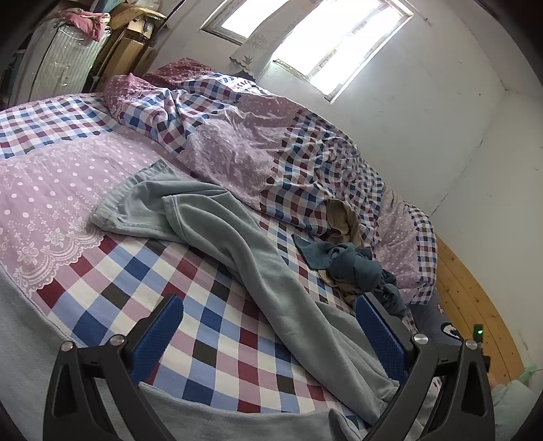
Input: Give the depth of the crumpled quilt at <258, 136> relative to the camera.
A) 0.938 metres
B) 1.464 metres
C) 0.601 metres
Output: C
Input: the depth at the checked bed at <112, 288>?
A) 0.059 metres
B) 0.093 metres
C) 0.236 metres
D) 0.148 metres
Output: D
Input: Give me the range from the camera to the surface at <92, 263>.
A) 0.038 metres
B) 0.076 metres
C) 0.149 metres
Output: C
Input: Find the distance between the surface at <355, 374> and the camera.
A) 0.139 metres
B) 0.212 metres
C) 0.322 metres
Output: B
Input: For this photo, is the surface at <362, 399> or the surface at <169, 318> closer to the camera?
A) the surface at <362, 399>
B) the surface at <169, 318>
Output: B
